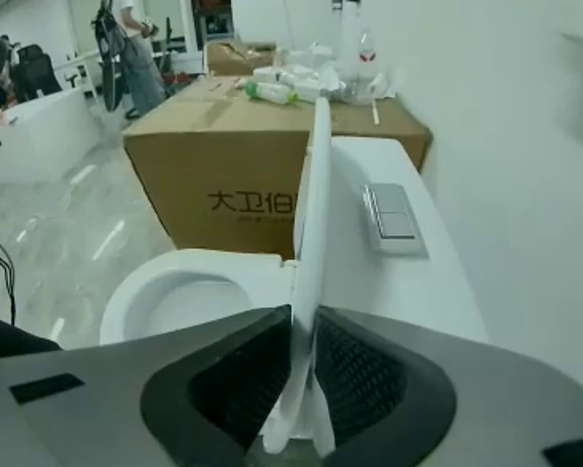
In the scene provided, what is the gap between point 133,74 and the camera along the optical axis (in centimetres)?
156.9

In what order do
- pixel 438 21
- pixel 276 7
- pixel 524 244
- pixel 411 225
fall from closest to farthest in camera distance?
pixel 411 225, pixel 524 244, pixel 438 21, pixel 276 7

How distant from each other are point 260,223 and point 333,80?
50.6 cm

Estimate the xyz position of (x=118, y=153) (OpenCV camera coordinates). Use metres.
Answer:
(-1.502, -0.631, 1.756)

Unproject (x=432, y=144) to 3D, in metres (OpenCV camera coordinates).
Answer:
(0.340, -0.206, 0.493)

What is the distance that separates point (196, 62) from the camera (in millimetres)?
3051

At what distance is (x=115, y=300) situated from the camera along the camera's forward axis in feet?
1.627

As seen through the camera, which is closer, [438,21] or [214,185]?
[438,21]

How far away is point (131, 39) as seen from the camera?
1.345 metres

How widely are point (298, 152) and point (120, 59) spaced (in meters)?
2.104

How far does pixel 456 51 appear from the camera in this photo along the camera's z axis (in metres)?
0.317

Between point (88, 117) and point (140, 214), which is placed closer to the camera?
point (140, 214)

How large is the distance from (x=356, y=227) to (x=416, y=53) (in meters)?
0.620

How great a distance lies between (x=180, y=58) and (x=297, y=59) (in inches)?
98.10

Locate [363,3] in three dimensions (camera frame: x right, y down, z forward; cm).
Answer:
(41.6, -132.5, 97.7)

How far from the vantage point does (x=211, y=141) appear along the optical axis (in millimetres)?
546

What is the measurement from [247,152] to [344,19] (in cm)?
218.8

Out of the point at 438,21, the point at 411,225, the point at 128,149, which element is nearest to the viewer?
the point at 411,225

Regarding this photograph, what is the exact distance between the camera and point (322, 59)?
1626mm

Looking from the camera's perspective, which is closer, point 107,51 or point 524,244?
point 524,244

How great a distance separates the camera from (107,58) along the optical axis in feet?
4.551

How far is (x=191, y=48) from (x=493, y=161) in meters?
4.507

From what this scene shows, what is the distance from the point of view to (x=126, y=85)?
5.431 ft
